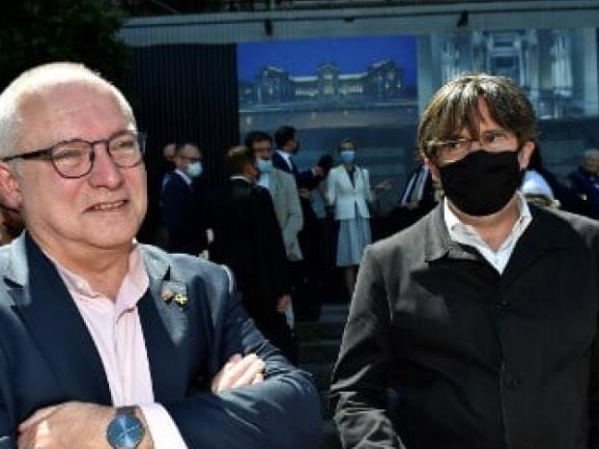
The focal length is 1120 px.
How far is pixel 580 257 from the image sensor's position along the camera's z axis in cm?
304

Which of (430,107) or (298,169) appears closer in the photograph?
(430,107)

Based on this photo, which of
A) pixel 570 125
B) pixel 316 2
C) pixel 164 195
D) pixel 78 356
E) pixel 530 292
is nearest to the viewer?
pixel 78 356

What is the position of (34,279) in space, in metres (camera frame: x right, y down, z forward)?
(-0.51, 0.11, 2.16)

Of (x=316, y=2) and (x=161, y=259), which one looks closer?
(x=161, y=259)

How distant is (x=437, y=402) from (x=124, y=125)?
1254 millimetres

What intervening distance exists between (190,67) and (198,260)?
981 cm

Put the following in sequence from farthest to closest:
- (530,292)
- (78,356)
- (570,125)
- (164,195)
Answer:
(570,125), (164,195), (530,292), (78,356)

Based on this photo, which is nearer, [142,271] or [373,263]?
[142,271]

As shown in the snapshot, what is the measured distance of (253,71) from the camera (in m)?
12.1

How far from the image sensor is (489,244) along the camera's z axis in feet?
10.2

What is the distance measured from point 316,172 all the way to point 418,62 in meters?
1.76

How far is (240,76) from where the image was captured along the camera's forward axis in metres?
12.1

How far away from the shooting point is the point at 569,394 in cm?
295

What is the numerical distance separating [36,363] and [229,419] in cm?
37

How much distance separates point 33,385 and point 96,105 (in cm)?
54

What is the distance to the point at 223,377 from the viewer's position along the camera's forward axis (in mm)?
2218

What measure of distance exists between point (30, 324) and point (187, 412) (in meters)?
0.34

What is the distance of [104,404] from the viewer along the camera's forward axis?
2.12m

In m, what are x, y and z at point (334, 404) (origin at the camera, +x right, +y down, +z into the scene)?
(0.10, 0.51, 3.17)

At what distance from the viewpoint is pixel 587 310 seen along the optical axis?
2995mm

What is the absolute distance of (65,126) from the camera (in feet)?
6.94

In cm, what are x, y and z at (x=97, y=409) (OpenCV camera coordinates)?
(-37, 34, 202)
